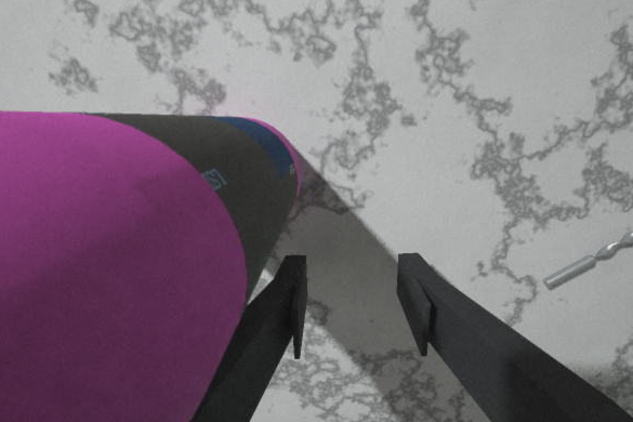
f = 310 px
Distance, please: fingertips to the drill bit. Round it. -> 12cm
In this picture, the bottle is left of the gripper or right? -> left
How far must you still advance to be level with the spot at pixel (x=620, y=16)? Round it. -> 1cm
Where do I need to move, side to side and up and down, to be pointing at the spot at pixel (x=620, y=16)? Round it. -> 11cm right / 11cm up
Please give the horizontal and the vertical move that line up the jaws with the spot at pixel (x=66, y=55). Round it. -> 12cm left / 10cm up
